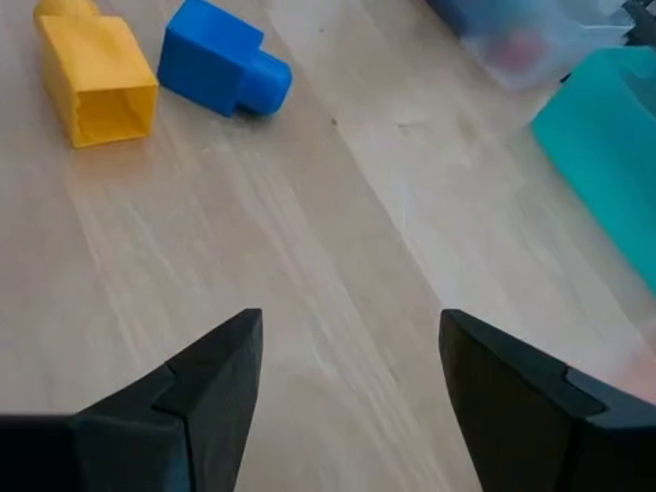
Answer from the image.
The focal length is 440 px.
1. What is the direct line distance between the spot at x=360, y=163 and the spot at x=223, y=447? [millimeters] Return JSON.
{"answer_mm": 189}
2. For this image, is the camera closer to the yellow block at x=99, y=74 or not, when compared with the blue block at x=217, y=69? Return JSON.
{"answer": true}
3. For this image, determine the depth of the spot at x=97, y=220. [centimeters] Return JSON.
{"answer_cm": 16.1}
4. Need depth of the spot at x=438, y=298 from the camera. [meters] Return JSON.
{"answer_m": 0.220}
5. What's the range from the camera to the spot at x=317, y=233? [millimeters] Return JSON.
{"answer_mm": 206}
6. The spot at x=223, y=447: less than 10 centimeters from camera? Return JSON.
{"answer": true}
